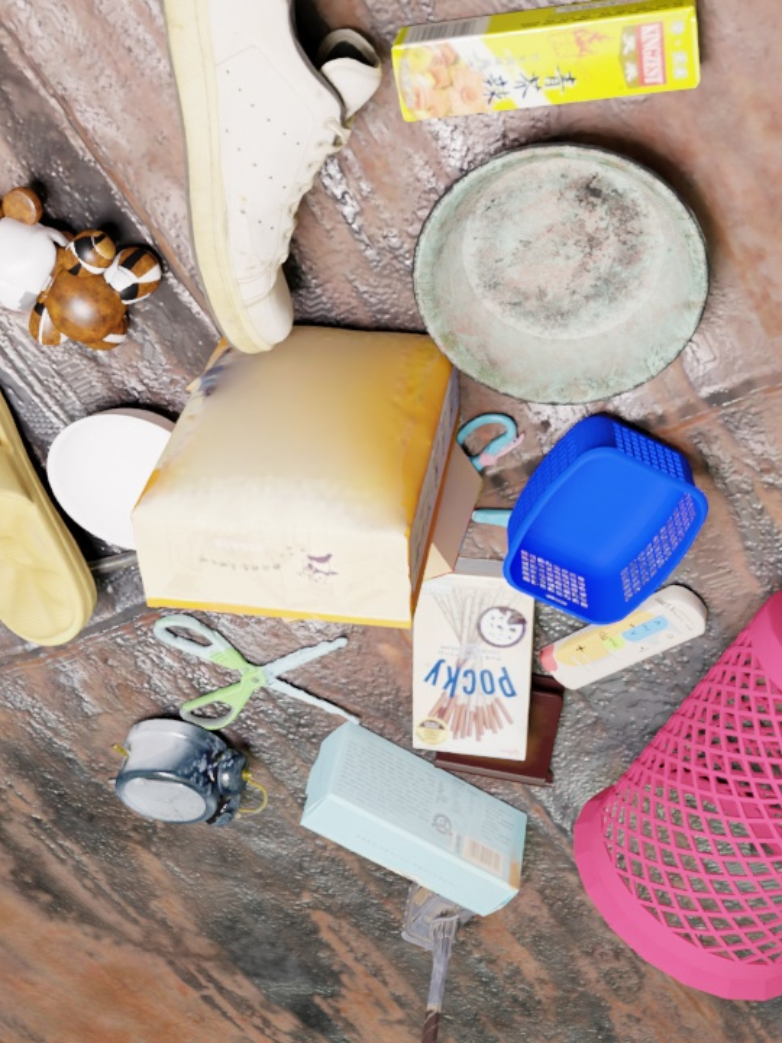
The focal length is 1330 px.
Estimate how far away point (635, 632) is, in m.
0.90
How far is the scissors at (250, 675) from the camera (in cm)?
99.6
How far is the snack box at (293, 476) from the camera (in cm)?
73.6
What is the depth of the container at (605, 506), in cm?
80.7
